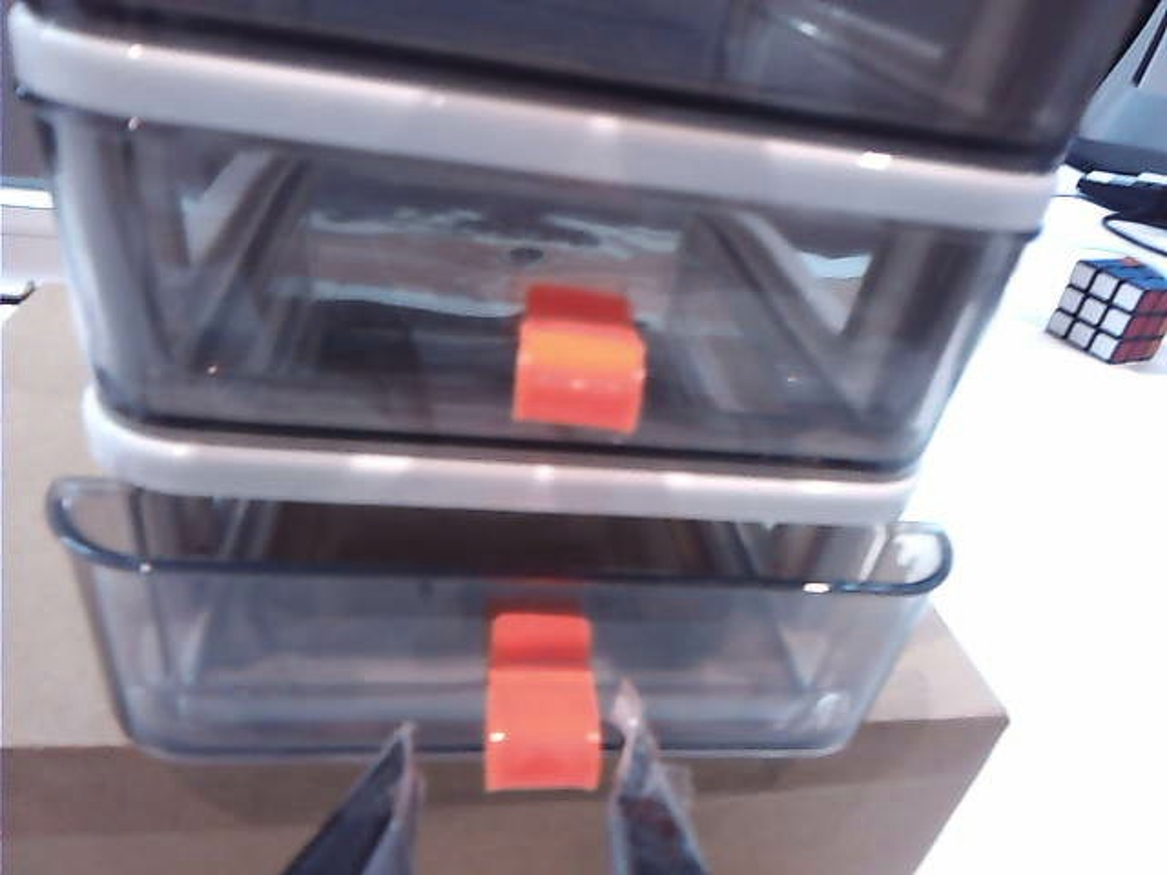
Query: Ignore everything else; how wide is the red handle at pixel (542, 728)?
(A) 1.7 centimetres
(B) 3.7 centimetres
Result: (A) 1.7 centimetres
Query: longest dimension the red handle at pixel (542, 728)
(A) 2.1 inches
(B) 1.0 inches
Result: (B) 1.0 inches
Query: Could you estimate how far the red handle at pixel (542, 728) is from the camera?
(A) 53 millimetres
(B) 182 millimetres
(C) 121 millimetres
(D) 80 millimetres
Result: (C) 121 millimetres
